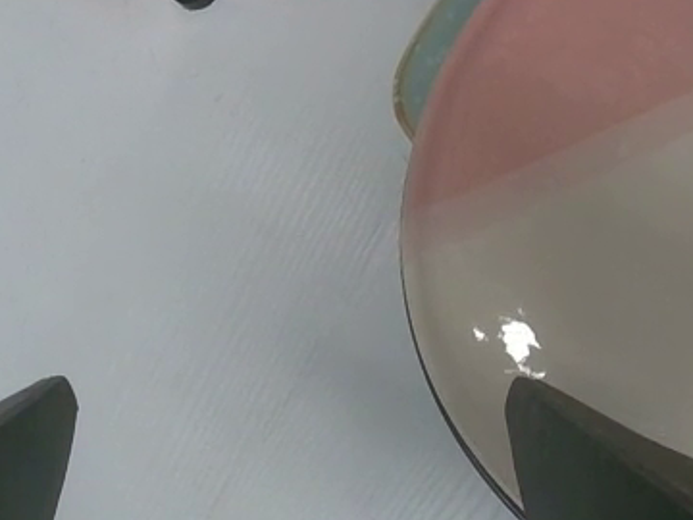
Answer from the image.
How far is the pink plate at pixel (674, 195) from me, looking through this camera? [inches] Number only.
Answer:
8.2
the depth at the point at (185, 363)? [inches] Number only.
Answer:
12.4
From this vantage point, how far off is the point at (141, 343)? [inches] Number only.
Answer:
12.7
Between the point at (183, 405) and the point at (464, 158), which is further from where the shot was taken?
Answer:
point at (183, 405)
Camera-to-point at (160, 210) range? [inches] Number only.
Answer:
12.9
Guess how far the point at (270, 99) is from the lens. [inches] Number only.
Answer:
12.4
Find the depth of the point at (482, 174). [inches] Number only.
Answer:
8.6
